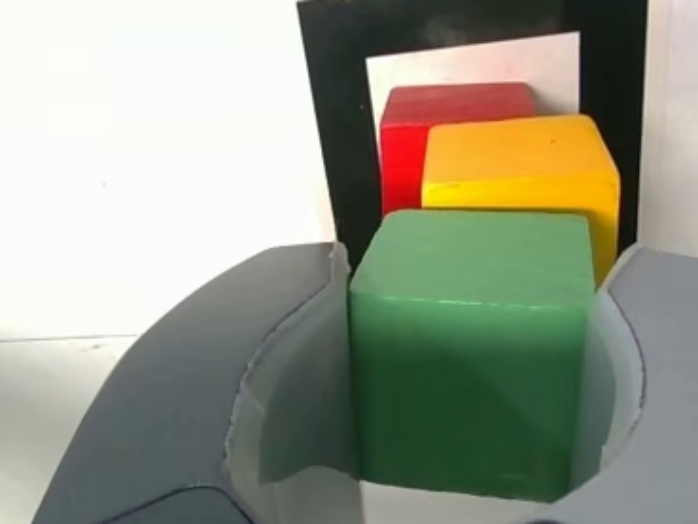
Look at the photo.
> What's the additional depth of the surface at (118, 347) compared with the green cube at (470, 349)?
17.6 centimeters.
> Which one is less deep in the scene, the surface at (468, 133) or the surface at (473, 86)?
The surface at (468, 133).
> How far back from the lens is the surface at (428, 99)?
21.1 centimeters.
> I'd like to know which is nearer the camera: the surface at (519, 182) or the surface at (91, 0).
The surface at (519, 182).
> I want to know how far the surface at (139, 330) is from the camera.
28.4 centimeters.
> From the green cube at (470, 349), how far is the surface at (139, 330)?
19.8 centimeters.
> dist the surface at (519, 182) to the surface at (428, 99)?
7.1 centimeters.
